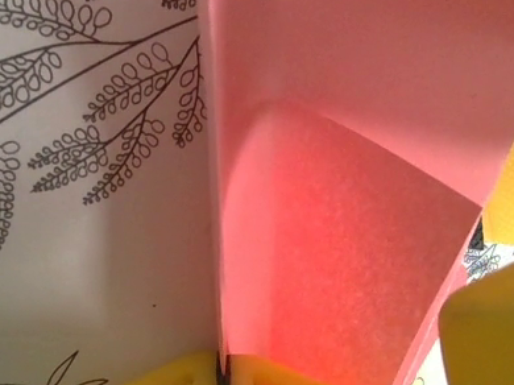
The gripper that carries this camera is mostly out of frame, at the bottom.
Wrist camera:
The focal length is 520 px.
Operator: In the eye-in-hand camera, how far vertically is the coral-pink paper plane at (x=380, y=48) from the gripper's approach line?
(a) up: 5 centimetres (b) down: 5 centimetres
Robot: a
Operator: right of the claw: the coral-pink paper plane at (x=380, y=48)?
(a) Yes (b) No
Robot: a
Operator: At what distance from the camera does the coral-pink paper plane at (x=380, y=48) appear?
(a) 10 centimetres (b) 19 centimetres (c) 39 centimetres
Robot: a
